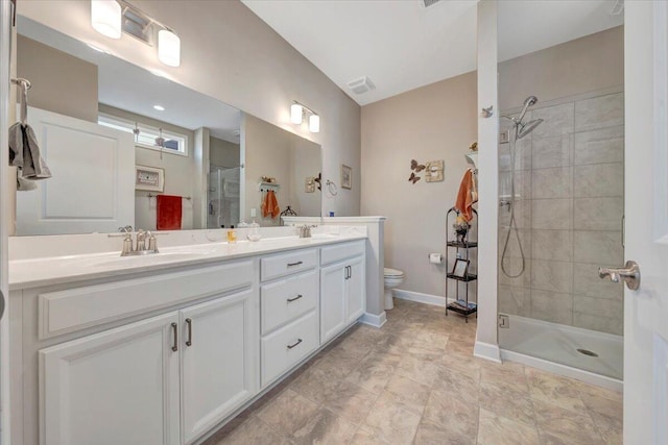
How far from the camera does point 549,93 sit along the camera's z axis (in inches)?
87.8

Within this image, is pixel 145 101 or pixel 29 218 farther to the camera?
pixel 145 101

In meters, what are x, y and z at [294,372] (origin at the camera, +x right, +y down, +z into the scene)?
(-0.26, 1.01, 1.62)

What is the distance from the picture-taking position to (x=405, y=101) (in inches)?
121

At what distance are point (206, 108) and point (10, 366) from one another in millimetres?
1550

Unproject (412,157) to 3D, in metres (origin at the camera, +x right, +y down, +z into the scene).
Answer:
(0.99, -0.81, 3.04)

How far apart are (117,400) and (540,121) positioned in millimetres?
3332

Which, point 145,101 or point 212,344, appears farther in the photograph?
point 145,101

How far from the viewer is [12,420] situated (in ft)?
2.13

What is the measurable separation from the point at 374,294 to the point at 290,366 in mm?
1099

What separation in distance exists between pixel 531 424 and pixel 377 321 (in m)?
1.24

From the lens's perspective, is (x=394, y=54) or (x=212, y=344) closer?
(x=212, y=344)

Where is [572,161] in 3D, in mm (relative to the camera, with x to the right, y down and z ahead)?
(2079, -537, 2115)

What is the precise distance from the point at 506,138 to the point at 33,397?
308 cm

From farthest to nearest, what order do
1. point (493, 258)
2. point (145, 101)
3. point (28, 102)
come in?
point (493, 258) > point (145, 101) > point (28, 102)

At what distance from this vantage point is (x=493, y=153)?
175cm

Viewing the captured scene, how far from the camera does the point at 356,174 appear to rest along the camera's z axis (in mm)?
3338

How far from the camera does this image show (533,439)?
114 cm

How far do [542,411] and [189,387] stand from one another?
1.78 meters

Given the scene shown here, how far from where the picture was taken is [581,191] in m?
2.09

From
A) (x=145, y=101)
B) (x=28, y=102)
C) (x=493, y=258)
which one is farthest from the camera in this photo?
(x=493, y=258)

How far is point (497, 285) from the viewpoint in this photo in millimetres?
1788

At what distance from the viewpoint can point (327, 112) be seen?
2.81 metres
